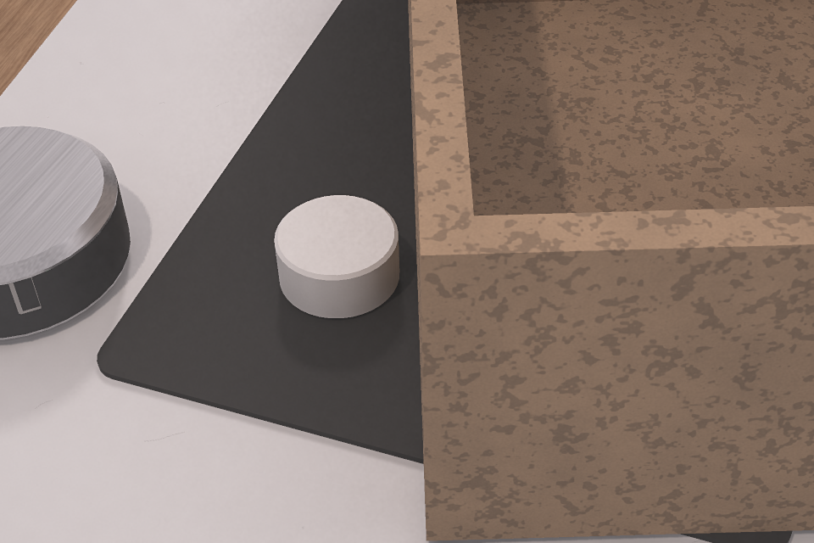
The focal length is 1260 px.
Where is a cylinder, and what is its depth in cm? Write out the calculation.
Pixel: (337, 256)
Edge pixels: (276, 259), (398, 253)
Size in pixels = sqrt((398 - 276)**2 + (259 - 253)**2) = 122 px
True size ~ 4.3 cm
Distance from the camera = focal length * true size / size in pixels = 1260 * 4.3 / 122 = 44.4 cm
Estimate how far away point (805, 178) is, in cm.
49.1
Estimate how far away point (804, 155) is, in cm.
50.1
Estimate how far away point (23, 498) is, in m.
0.399
